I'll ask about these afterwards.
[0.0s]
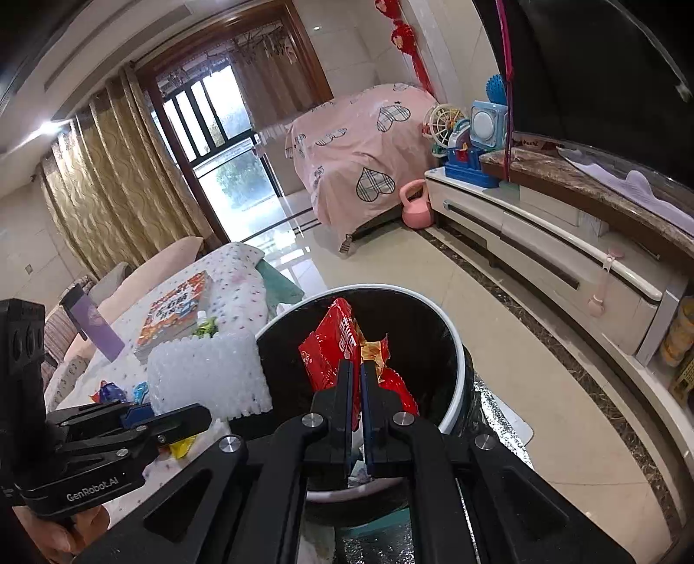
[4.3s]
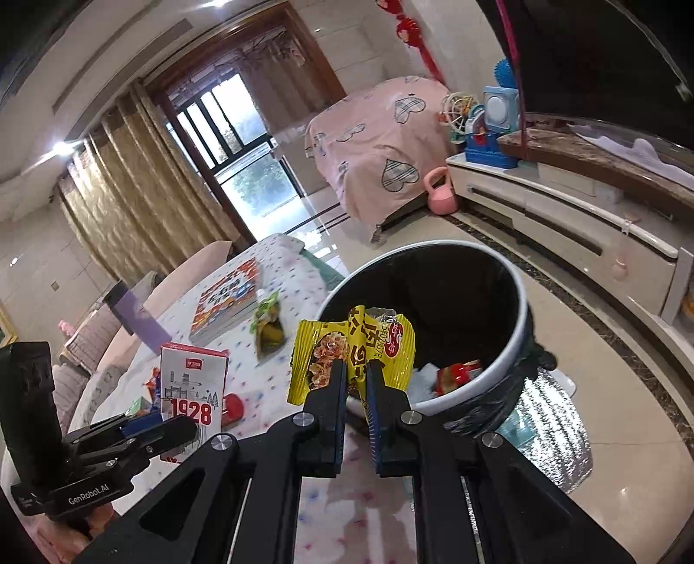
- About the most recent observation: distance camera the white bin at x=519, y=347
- Looking through the camera, the white bin at x=519, y=347 is about 0.5ft away.
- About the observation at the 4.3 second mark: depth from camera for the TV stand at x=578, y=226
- The z-distance from the camera to the TV stand at x=578, y=226 is 1.8ft.
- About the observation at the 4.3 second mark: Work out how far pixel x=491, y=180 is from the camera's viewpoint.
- The distance from the camera to pixel x=491, y=180 comes out to 2.9ft.
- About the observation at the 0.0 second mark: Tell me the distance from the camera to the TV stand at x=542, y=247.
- The depth at the TV stand at x=542, y=247 is 2.0ft.
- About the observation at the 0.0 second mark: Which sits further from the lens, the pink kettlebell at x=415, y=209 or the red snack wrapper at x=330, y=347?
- Comparing how far the red snack wrapper at x=330, y=347 and the pink kettlebell at x=415, y=209 are from the camera, the farther is the pink kettlebell.
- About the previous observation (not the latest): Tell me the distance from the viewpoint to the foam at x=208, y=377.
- The photo places the foam at x=208, y=377 at a depth of 0.5ft.
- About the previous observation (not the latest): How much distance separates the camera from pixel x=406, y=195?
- The photo places pixel x=406, y=195 at a depth of 4.3ft.
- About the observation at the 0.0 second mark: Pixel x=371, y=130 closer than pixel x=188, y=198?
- Yes.
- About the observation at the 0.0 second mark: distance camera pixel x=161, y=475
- From where the picture was taken, pixel x=161, y=475 is about 0.6ft away.
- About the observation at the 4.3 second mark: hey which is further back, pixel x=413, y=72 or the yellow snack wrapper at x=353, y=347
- Of the two, pixel x=413, y=72 and the yellow snack wrapper at x=353, y=347, the farther is pixel x=413, y=72.
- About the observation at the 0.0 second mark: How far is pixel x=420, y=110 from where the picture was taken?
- Pixel x=420, y=110 lies at roughly 3.5ft from the camera.
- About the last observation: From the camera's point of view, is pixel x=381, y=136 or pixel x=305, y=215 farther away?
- Comparing how far pixel x=305, y=215 and pixel x=381, y=136 are from the camera, the farther is pixel x=305, y=215.
